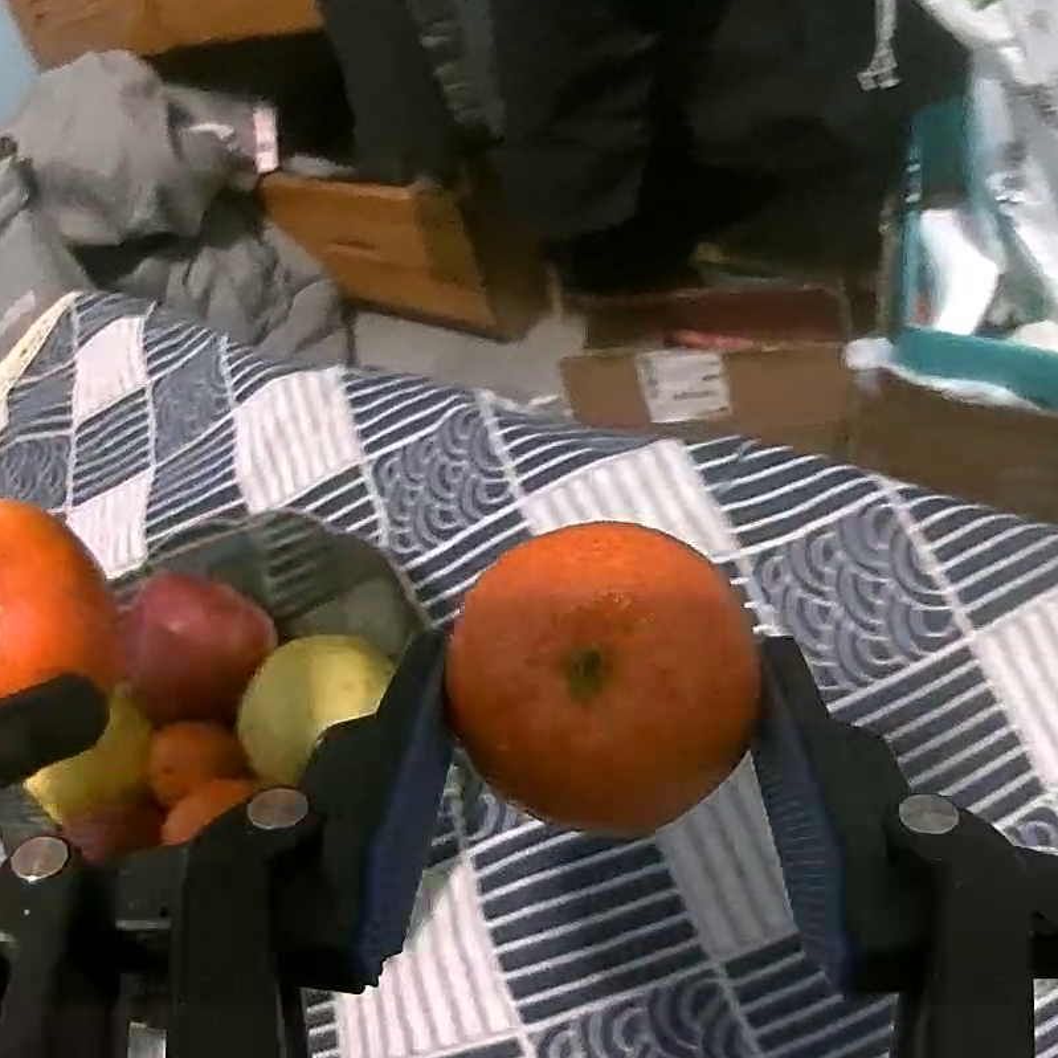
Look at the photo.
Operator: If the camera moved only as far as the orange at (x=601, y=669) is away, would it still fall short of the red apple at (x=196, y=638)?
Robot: yes
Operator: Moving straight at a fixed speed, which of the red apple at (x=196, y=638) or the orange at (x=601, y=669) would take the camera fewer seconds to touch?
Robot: the orange
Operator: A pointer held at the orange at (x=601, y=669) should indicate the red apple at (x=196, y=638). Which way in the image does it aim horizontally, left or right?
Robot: left
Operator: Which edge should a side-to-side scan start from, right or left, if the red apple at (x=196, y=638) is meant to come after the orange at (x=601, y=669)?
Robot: right
